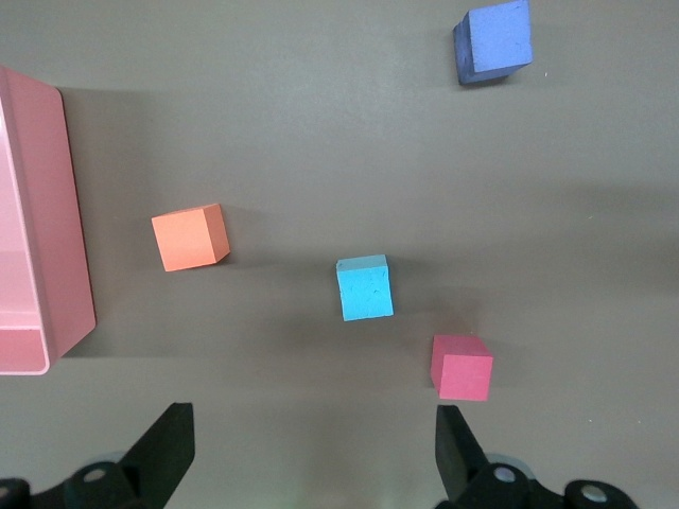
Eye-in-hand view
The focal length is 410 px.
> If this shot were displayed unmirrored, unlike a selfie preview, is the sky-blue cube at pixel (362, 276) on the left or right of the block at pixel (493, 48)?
left
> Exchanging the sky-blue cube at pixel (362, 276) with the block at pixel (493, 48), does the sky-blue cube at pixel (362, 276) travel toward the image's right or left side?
right
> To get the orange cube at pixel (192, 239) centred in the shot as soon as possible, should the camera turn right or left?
left
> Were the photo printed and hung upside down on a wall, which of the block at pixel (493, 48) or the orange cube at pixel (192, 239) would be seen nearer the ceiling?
the orange cube
